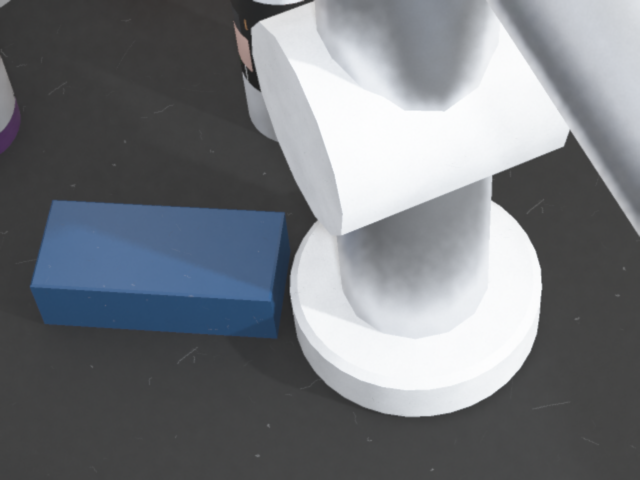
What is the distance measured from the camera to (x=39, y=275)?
31.58 inches

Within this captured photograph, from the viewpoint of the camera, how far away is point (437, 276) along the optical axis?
72.7 centimetres

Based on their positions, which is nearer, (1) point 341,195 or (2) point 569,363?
(1) point 341,195

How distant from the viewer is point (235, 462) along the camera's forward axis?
77.6cm

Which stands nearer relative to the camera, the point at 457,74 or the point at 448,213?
the point at 457,74

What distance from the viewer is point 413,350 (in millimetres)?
765

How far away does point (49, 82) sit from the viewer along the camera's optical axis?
928mm

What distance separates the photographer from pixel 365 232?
2.321 feet

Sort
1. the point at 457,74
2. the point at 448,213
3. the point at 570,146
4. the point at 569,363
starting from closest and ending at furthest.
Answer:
1. the point at 457,74
2. the point at 448,213
3. the point at 569,363
4. the point at 570,146

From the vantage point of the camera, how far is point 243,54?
0.847m

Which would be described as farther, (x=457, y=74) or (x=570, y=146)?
(x=570, y=146)

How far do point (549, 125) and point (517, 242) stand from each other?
15.7 centimetres

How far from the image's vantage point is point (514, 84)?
631mm

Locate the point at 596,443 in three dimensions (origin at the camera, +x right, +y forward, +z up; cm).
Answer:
(13.6, 76.8, -10.0)

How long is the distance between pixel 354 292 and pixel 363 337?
0.025 metres

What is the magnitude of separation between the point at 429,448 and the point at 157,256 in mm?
170

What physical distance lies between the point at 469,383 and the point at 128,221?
0.653ft

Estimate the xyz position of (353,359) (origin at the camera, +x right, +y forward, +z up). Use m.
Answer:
(0.016, 0.765, -0.059)

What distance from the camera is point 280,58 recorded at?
634mm

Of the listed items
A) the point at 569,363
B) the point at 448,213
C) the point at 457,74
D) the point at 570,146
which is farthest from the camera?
the point at 570,146

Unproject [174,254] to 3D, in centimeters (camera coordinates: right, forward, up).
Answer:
(-7.5, 80.4, -0.7)

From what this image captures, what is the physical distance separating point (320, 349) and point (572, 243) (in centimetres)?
15.9

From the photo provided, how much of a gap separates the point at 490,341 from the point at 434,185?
142 millimetres
